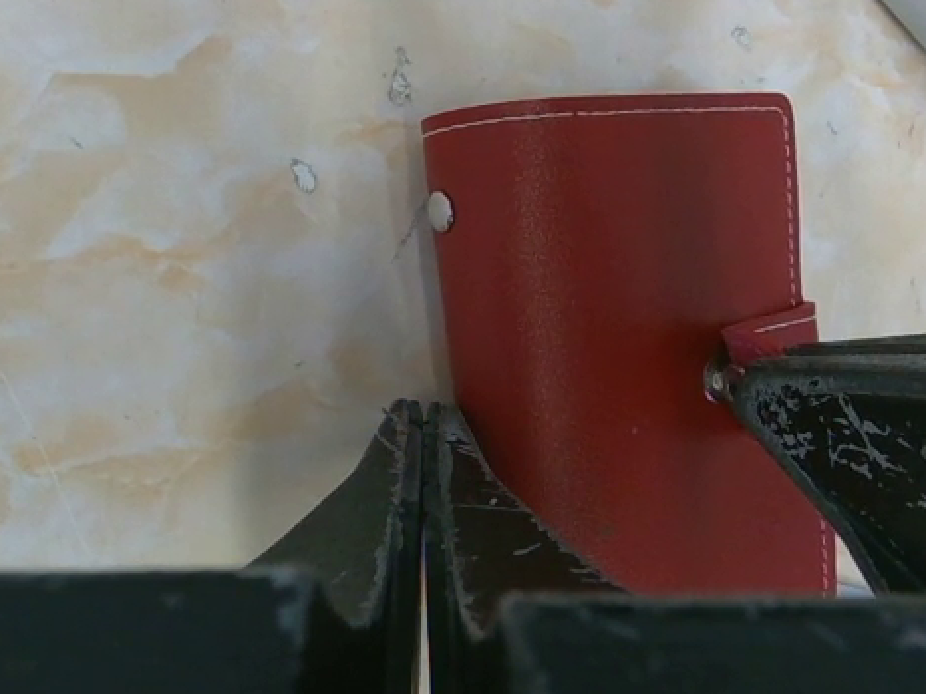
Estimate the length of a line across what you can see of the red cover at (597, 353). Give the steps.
Actual span ~ 6.8 cm
Edge pixels: (454, 368), (812, 332)
Apparent span = sqrt((812 - 454)**2 + (368 - 332)**2) = 360 px
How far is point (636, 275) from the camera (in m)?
0.147
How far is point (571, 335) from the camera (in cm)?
14.3
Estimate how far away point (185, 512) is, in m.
0.140
